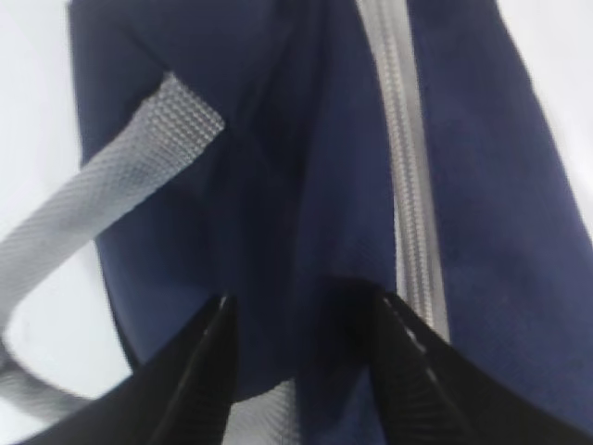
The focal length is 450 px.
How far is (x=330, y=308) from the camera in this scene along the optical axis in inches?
4.98

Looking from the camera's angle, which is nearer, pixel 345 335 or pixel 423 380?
pixel 423 380

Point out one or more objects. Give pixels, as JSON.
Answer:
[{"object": "grey handle", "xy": [94, 205]}]

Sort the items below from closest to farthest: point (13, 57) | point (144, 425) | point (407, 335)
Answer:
1. point (144, 425)
2. point (407, 335)
3. point (13, 57)

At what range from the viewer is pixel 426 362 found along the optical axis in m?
0.08

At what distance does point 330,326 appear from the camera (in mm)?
126

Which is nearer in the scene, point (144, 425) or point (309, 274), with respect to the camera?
point (144, 425)

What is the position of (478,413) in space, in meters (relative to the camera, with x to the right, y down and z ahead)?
(0.027, 0.030, 0.068)

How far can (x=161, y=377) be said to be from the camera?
7.8 cm

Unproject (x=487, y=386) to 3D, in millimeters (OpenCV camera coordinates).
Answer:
(32, 30, 77)

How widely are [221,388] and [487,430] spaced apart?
0.187 feet

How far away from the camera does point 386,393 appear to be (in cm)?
10.3

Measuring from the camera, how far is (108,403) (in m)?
0.07

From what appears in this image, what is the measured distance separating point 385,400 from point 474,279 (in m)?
0.05

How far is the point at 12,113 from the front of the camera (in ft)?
0.77

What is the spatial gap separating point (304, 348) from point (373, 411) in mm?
25

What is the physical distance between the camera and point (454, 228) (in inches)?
5.33
